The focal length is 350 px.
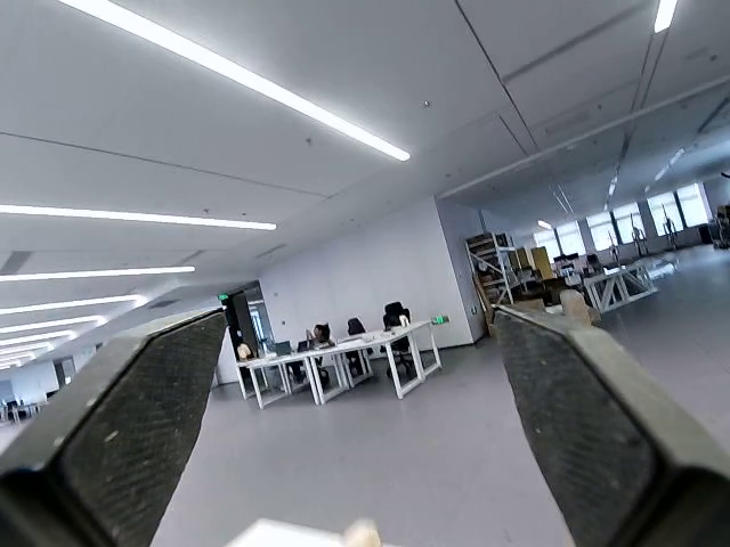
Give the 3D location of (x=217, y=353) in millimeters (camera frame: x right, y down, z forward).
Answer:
(-39, 16, 94)

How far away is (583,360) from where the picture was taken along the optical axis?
0.062 m

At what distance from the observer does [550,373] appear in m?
0.071

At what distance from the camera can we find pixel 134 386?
0.062 meters

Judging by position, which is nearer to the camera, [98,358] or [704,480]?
[704,480]

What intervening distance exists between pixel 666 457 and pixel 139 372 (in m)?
0.083

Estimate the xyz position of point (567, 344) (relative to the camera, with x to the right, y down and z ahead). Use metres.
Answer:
(0.039, 0.010, 0.066)

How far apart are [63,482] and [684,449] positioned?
0.275 ft

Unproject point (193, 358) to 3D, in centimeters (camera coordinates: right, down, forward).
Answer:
(-4.0, 1.5, 8.2)

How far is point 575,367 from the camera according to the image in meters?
0.063

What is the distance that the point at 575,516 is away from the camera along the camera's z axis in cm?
6.4

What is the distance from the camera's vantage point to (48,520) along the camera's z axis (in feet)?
0.156

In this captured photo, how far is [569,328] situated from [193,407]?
3.32 inches

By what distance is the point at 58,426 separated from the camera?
0.050 meters

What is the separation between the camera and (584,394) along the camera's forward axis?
6.1 cm

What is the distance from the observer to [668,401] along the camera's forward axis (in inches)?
2.05

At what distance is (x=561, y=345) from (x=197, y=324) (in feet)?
0.264

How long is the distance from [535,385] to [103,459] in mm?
82
